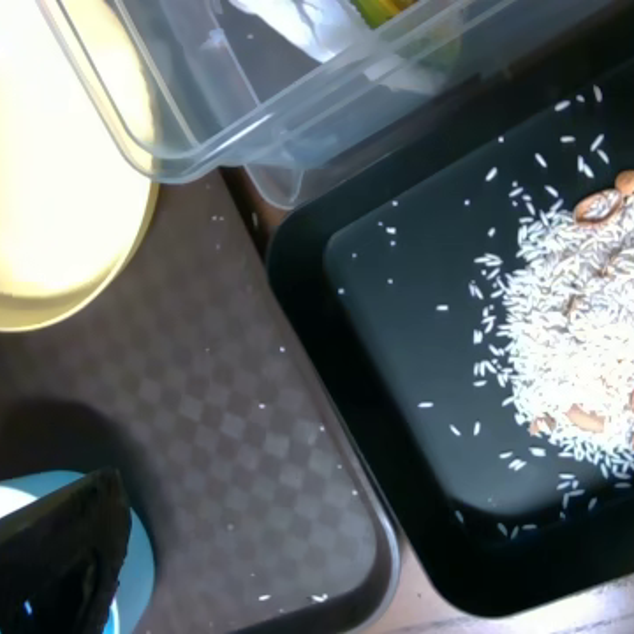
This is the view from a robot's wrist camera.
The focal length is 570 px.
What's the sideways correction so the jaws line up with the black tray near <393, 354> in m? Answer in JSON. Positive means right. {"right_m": -0.005}
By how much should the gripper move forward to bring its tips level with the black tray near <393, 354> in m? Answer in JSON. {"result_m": 0.163}
